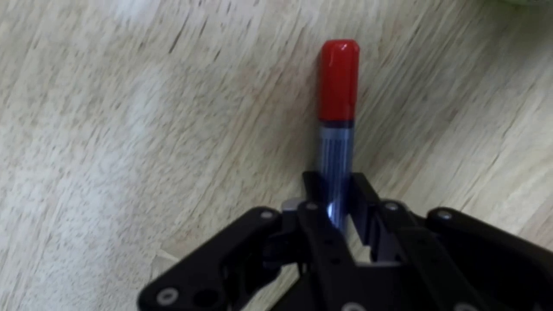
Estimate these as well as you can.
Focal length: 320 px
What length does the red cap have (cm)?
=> approximately 3.7 centimeters
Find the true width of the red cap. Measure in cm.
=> approximately 1.7 centimeters
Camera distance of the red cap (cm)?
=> approximately 14.4 centimeters
